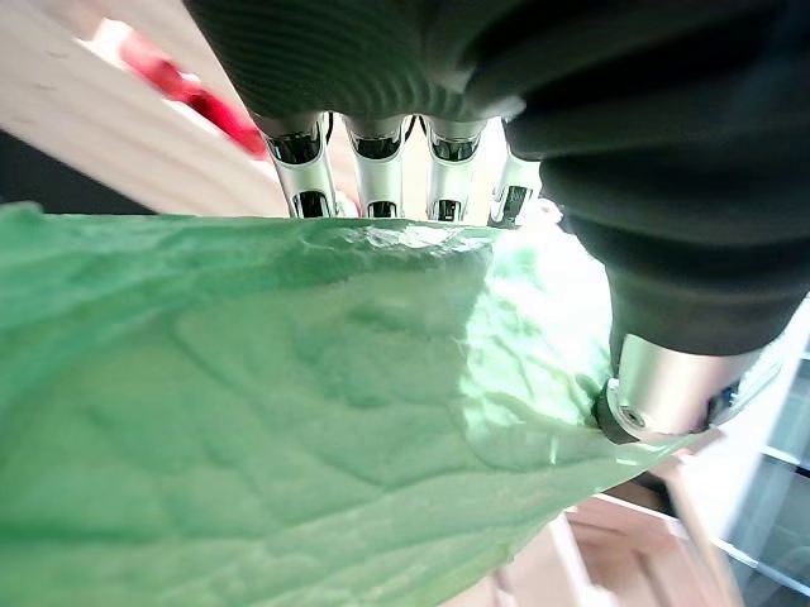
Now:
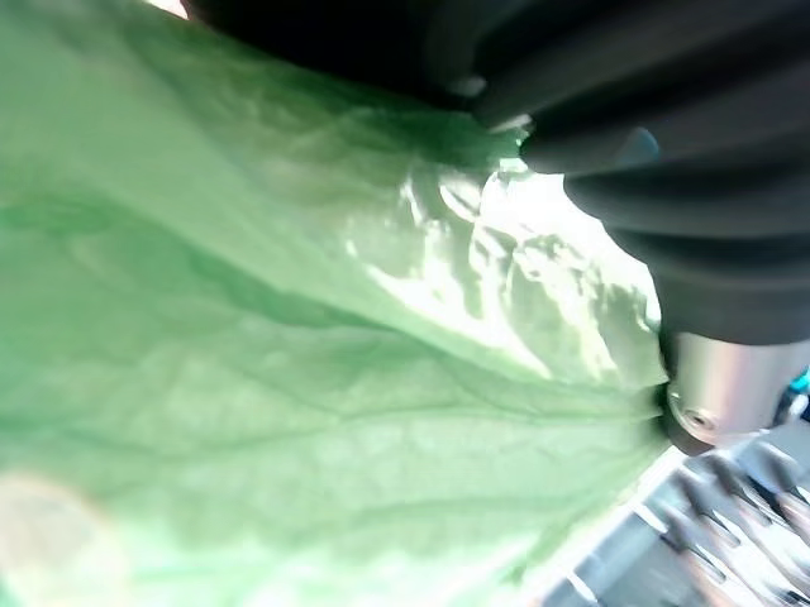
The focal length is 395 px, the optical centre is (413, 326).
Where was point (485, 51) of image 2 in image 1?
on the gripper
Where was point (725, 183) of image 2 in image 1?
on the gripper
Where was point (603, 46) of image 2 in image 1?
on the gripper
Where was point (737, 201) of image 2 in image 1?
on the gripper
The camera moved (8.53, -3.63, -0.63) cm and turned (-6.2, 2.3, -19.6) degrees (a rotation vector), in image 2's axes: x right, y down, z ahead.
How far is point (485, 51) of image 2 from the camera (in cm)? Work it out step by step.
Same point in image 1: it moves with the camera, so can't triangulate
Depth by eye ~ 6.4 cm
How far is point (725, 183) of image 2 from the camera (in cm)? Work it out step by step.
Same point in image 1: it moves with the camera, so can't triangulate
Depth by eye ~ 6.3 cm
